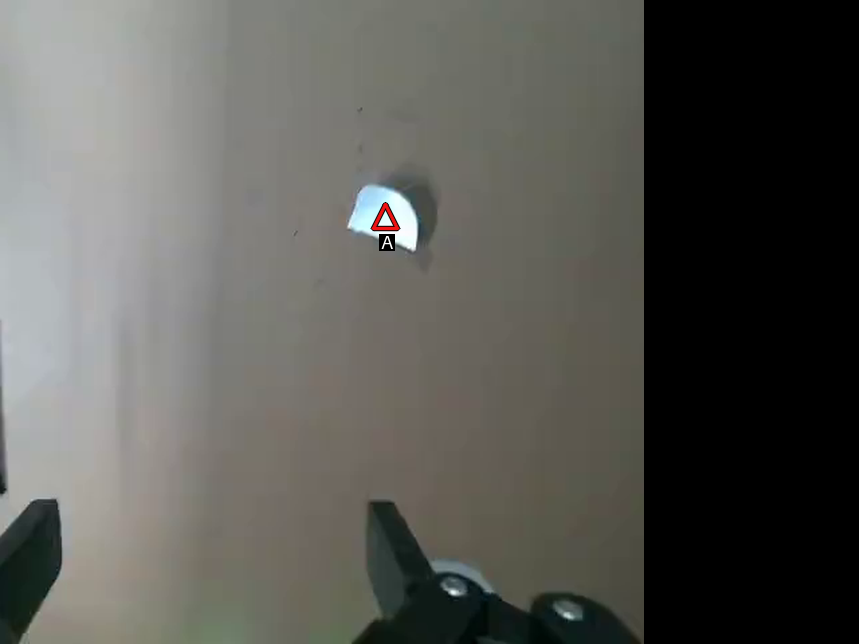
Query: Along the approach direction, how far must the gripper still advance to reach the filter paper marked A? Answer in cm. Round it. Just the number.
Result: 36
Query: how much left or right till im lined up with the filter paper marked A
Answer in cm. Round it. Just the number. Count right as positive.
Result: +14
